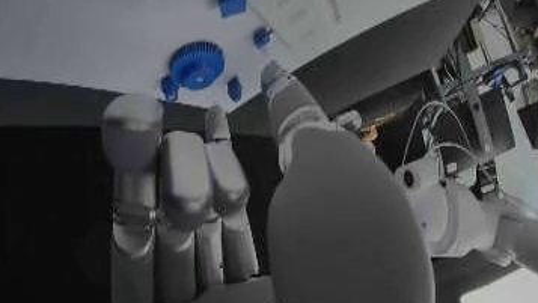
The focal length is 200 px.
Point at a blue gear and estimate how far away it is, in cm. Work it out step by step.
Position in the image: (195, 65)
Endpoints: (196, 42), (196, 89)
Span in pixels = 89 - 42 = 47 px
True span ≈ 4.6 cm
Distance from the camera = focal length · true span / span in pixels = 200 · 4.6 / 47 = 19.6 cm
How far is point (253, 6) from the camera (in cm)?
16.1
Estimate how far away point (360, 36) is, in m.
0.27
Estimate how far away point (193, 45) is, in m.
0.18
